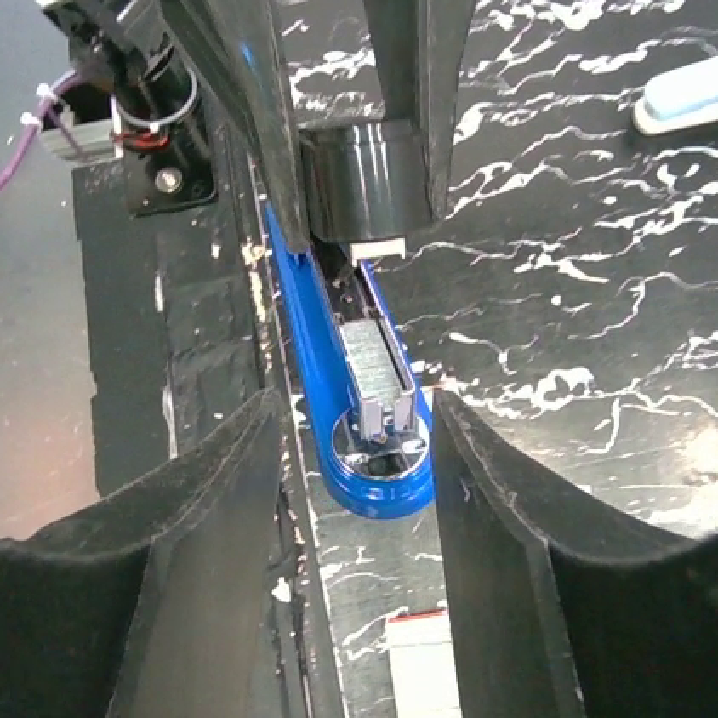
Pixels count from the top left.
Input: Fingertips to the stapler at pixel <387, 489>: how far? Report lengths in m.
Output: 0.047 m from the fingertips.
